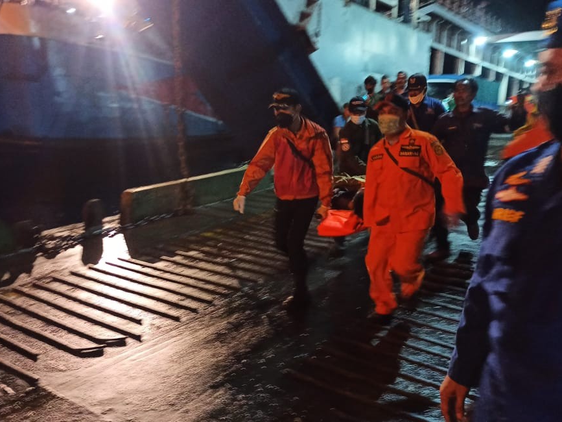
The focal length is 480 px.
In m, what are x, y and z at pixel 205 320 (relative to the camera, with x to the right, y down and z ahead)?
(-0.69, 1.00, 4.41)

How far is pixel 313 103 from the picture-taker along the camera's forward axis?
1590 cm

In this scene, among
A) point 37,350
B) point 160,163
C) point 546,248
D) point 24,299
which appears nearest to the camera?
point 546,248

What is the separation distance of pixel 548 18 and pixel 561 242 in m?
0.64

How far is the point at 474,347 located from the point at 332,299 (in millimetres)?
3403

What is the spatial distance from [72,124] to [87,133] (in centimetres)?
55

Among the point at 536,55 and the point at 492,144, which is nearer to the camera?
the point at 536,55

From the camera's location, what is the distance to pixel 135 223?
25.2 feet

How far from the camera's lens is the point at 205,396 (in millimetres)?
3253

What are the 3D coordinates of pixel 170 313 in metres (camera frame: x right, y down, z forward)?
(-1.06, 0.98, 4.55)

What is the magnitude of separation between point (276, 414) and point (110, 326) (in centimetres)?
198

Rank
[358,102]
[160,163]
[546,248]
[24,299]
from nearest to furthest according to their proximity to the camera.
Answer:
[546,248], [24,299], [358,102], [160,163]

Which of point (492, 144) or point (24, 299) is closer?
point (24, 299)

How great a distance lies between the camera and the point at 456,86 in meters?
5.20

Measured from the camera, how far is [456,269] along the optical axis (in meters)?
5.58

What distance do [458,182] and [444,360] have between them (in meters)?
1.35

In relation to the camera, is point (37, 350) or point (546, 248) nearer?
point (546, 248)

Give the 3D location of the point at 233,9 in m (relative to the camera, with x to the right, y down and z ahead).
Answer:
(-1.16, -4.93, 11.75)

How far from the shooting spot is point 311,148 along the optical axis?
14.2 feet

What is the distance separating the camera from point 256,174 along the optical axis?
4.56 meters

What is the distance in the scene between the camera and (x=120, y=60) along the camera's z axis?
15323 mm

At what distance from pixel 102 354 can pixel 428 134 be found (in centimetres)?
318

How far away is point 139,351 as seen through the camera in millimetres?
3875
